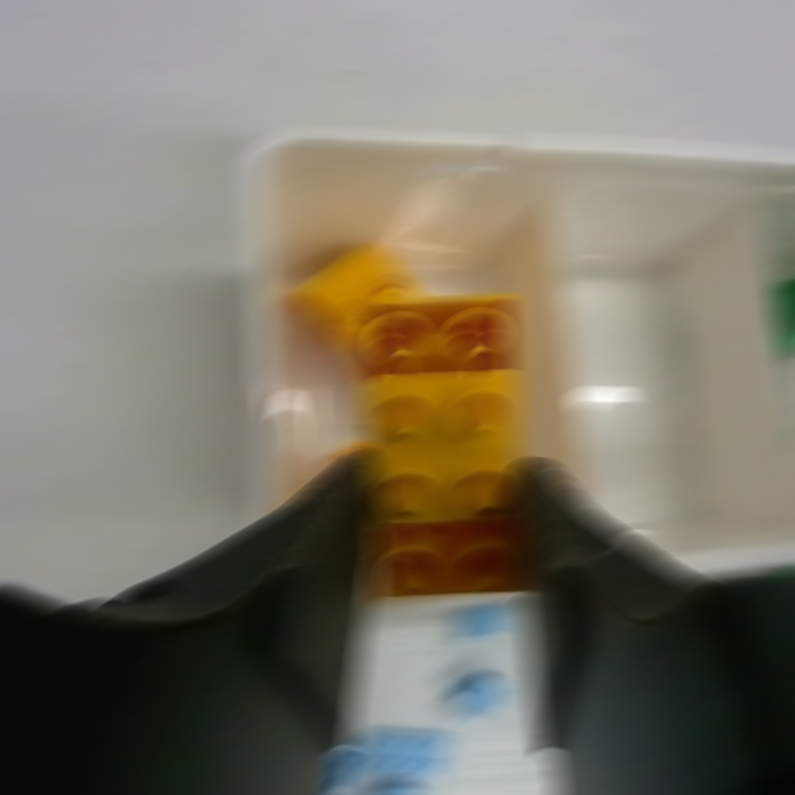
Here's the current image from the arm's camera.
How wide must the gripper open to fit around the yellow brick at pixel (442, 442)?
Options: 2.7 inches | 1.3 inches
1.3 inches
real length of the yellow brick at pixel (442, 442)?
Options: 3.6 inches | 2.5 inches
2.5 inches
